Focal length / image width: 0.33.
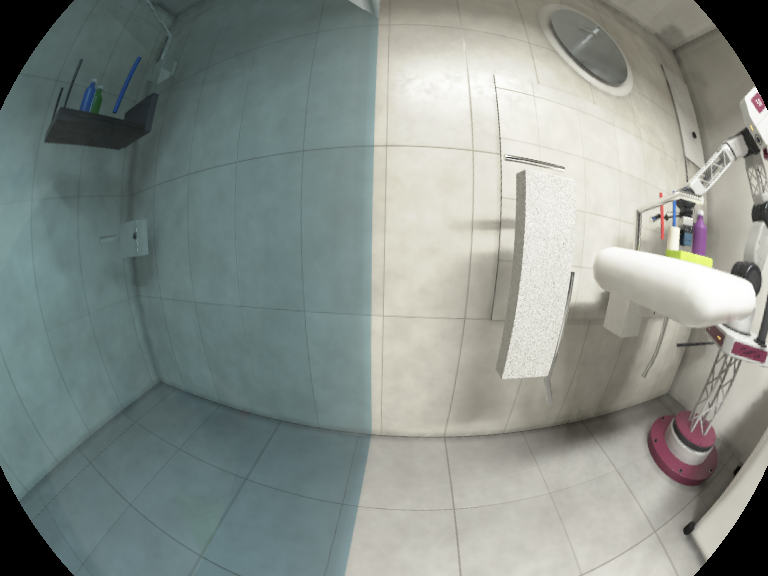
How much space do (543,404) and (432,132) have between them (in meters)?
1.25

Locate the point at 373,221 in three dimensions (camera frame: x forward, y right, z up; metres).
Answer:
(0.839, -0.035, 0.224)

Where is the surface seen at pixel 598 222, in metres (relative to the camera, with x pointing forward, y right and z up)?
(0.743, 0.859, 0.262)

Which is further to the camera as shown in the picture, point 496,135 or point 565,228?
point 496,135

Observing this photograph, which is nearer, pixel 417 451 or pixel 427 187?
pixel 427 187

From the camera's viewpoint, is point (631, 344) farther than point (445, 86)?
Yes

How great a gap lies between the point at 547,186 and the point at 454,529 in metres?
1.07

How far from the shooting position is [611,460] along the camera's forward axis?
0.65 meters

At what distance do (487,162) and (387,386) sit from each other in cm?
92.8

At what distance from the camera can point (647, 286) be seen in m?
0.36

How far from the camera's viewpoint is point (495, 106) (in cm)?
69.8

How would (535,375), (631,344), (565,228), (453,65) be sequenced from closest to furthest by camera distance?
(565,228) → (535,375) → (453,65) → (631,344)

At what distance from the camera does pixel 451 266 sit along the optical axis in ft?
2.79

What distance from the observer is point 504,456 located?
864 millimetres

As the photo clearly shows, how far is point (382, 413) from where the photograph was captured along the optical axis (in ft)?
3.35

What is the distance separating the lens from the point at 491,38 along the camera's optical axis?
2.003 ft

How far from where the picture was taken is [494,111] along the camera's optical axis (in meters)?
0.70

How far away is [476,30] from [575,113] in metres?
0.53

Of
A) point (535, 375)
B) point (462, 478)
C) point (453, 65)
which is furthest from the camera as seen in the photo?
point (462, 478)

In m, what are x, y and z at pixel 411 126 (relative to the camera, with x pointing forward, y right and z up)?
(0.749, 0.094, 0.553)

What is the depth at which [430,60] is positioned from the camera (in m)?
0.67

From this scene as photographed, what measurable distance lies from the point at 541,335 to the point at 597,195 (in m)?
0.67

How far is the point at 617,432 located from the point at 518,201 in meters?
1.36
